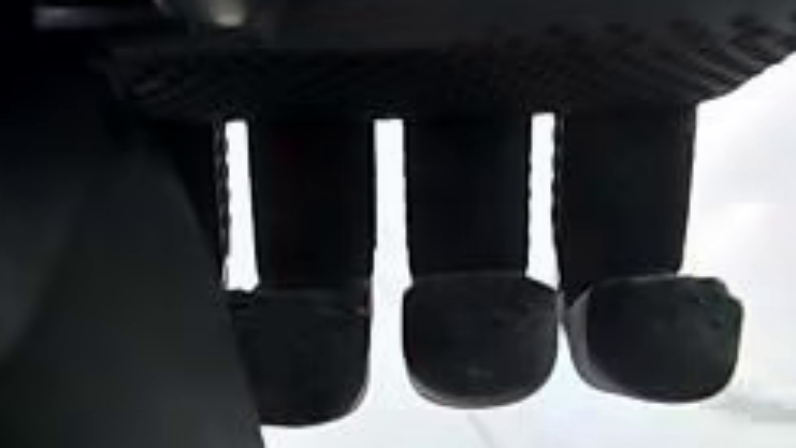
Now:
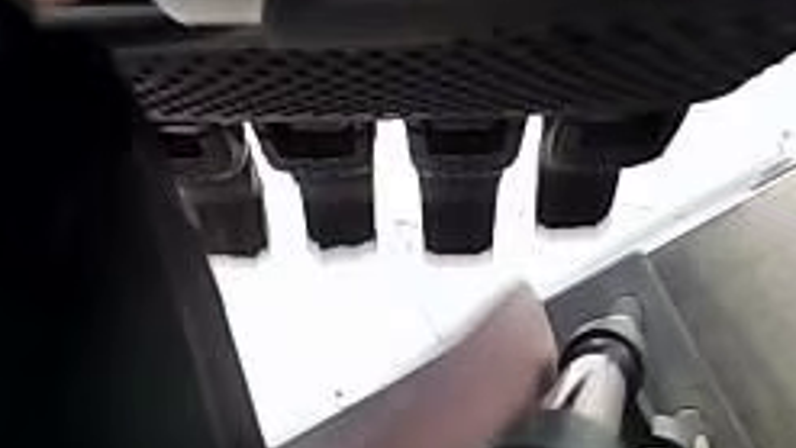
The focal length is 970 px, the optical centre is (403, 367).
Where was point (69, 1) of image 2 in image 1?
on the gripper
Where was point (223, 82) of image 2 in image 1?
on the gripper
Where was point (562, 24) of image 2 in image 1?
on the gripper
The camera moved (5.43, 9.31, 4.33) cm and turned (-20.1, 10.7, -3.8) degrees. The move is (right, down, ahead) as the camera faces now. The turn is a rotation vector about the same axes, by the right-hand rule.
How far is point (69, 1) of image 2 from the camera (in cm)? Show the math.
Same point in image 1: it moves with the camera, so can't triangulate
Estimated depth ≈ 6.2 cm
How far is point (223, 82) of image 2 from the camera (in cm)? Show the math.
Same point in image 1: it moves with the camera, so can't triangulate
Estimated depth ≈ 7.6 cm
